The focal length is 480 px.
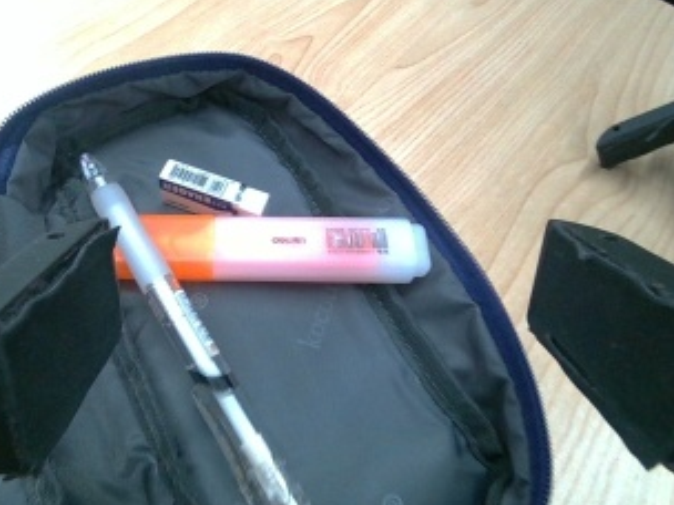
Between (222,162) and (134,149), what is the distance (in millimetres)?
39

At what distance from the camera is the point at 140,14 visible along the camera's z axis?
257 mm

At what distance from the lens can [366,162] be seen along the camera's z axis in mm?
202

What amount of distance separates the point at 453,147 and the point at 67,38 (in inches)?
8.19

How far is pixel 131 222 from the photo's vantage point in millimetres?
153

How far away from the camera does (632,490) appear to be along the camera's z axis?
0.18 meters

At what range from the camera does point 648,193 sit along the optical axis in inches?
10.40

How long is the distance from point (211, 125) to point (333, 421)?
136 millimetres

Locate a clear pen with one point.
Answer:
(158, 284)

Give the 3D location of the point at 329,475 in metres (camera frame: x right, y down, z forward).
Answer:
(-0.003, 0.073, 0.157)

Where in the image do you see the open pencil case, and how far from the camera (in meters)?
[444,417], 0.172 meters

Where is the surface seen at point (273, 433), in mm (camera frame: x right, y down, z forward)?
(-22, 61, 161)

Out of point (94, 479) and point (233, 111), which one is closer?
point (94, 479)

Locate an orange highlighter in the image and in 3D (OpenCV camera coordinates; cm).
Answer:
[291, 249], at (-1.7, -0.1, 17.5)

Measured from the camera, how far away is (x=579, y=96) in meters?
0.29

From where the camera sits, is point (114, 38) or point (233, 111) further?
point (114, 38)

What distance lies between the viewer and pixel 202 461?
0.497 feet

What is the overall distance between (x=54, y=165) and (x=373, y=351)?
147mm

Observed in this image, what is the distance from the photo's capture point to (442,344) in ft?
0.61

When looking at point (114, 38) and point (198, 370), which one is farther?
point (114, 38)

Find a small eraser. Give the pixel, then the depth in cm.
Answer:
(216, 189), 18.2 cm
